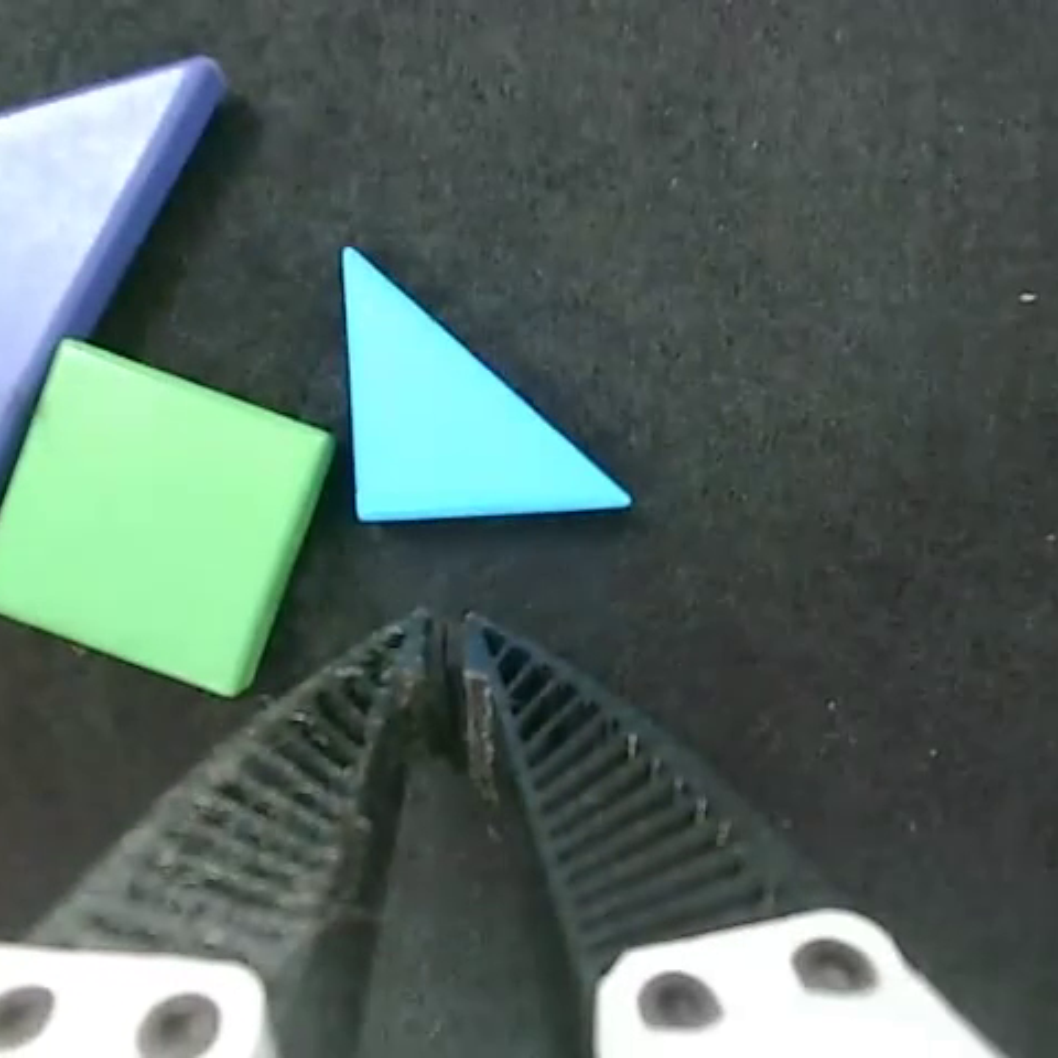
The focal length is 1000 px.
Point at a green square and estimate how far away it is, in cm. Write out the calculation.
Pixel: (155, 519)
Edges: (17, 469), (292, 570)
Size in the image = √((292 - 17)² + (570 - 469)²) = 293 px
True size ≈ 3.8 cm
Depth = focal length · true size / size in the image = 1000 · 3.8 / 293 = 13.0 cm
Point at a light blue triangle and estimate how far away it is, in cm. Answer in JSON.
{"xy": [441, 422], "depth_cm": 12.8}
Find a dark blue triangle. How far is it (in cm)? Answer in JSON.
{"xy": [14, 210], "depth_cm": 12.9}
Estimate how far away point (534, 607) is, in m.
0.137
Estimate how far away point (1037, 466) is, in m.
0.136
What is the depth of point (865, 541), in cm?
13.6
